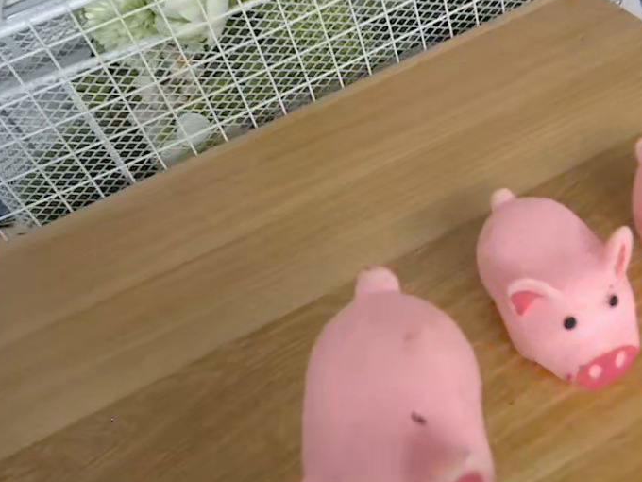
* **width across the pink pig near (557, 275):** 39 mm
* **depth at the pink pig near (557, 275):** 144 mm
